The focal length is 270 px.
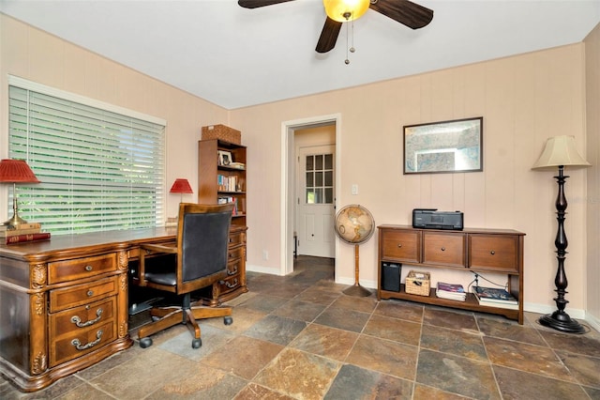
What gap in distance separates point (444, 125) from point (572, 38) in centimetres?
113

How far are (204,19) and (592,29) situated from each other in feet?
10.2

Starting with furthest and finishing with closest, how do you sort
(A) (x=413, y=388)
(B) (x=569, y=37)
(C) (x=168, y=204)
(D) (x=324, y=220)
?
(D) (x=324, y=220)
(C) (x=168, y=204)
(B) (x=569, y=37)
(A) (x=413, y=388)

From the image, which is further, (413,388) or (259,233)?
(259,233)

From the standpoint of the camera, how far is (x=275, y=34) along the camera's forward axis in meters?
2.25

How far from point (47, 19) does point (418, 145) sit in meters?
3.42

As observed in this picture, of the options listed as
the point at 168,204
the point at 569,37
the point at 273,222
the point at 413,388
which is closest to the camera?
the point at 413,388

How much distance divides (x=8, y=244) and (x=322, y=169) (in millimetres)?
4012

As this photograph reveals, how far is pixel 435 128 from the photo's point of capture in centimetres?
287

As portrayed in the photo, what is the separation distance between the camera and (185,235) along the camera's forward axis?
188 centimetres

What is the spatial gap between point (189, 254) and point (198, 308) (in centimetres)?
57

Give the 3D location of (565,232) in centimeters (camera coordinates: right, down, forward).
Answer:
(239, 29, 243)

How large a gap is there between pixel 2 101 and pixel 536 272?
463 cm

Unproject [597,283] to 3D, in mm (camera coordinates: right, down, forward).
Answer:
(2383, 664, 2164)

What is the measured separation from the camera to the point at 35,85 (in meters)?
2.13

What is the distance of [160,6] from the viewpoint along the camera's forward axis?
1925 millimetres

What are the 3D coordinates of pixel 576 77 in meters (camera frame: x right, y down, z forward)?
(2.45, -1.09, 2.40)

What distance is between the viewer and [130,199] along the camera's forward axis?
9.33 ft

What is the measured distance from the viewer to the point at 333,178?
4812 millimetres

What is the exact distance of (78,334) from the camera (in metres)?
1.65

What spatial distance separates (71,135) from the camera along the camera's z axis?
236 centimetres

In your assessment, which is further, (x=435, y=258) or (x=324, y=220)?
(x=324, y=220)

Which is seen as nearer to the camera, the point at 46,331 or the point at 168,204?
the point at 46,331
